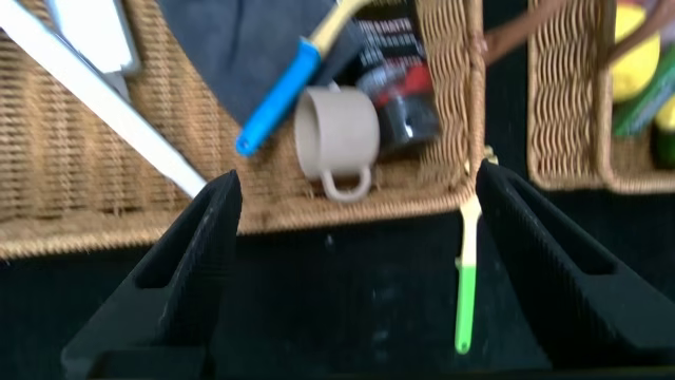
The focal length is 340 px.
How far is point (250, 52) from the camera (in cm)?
20.2
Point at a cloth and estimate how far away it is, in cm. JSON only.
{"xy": [237, 35], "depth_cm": 19.6}
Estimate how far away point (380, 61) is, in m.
0.217
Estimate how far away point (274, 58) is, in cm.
20.7
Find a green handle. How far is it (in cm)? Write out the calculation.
Position in the image: (467, 270)
Edges: (462, 354), (468, 267)
Apparent size = sqrt((468 - 462)^2 + (354 - 267)^2) = 87 px
True size: about 7.6 cm
Distance from the camera = focal length * true size / apparent size = 340 * 7.6 / 87 = 29.7 cm
